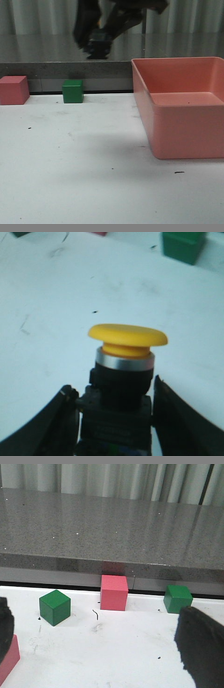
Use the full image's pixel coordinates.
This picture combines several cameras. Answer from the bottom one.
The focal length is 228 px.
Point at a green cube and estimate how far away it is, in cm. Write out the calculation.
Position in the image: (177, 598)
Endpoints: (164, 598), (191, 601)
Size in the image = √((191 - 164)² + (601 - 598)²) = 27 px
Physical size ≈ 6.5 cm
Distance = focal length × physical size / size in the image = 228 × 6.5 / 27 = 54.9 cm
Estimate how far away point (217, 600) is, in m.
0.60
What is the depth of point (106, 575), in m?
0.55
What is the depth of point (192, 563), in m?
0.57
